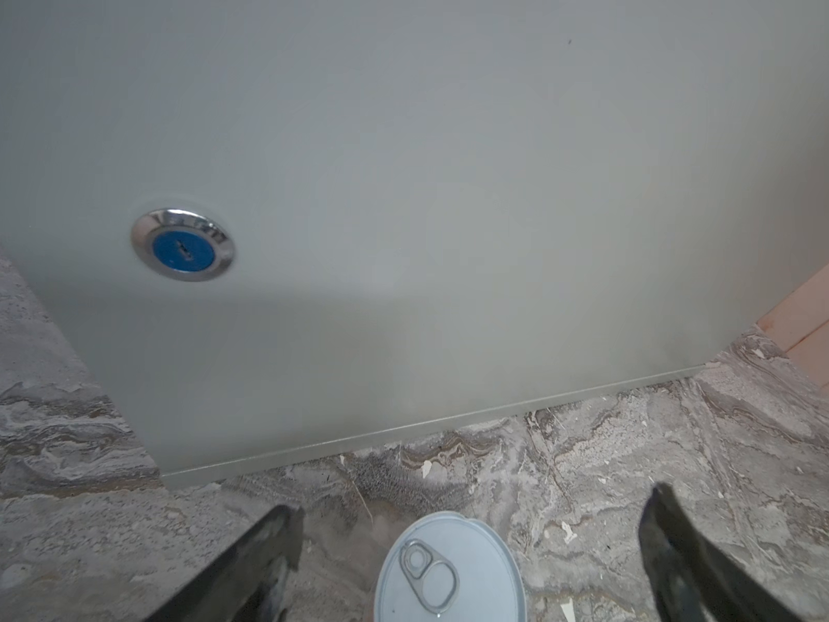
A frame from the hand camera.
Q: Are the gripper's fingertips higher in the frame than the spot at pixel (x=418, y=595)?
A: Yes.
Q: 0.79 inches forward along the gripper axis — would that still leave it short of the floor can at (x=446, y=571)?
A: Yes.
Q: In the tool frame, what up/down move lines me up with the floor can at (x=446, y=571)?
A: Down: 3.8 inches.
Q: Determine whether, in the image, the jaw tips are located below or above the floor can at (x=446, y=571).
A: Above.
